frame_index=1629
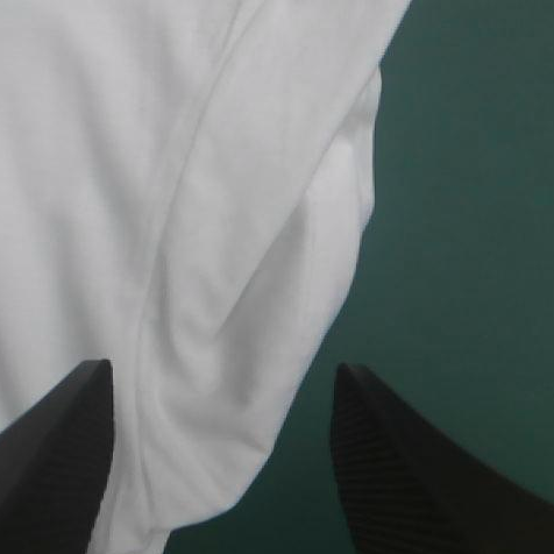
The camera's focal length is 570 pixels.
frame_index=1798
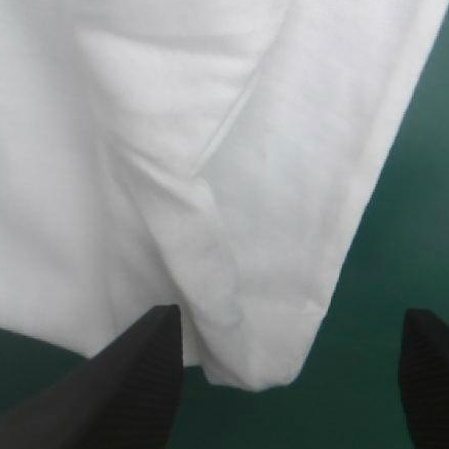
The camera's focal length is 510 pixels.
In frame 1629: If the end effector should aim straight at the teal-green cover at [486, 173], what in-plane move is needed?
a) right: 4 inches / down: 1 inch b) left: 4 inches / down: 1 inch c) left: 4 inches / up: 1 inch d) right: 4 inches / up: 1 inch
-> d
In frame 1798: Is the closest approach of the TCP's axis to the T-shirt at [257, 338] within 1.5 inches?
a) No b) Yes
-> b
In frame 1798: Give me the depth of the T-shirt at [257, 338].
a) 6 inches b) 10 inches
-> a
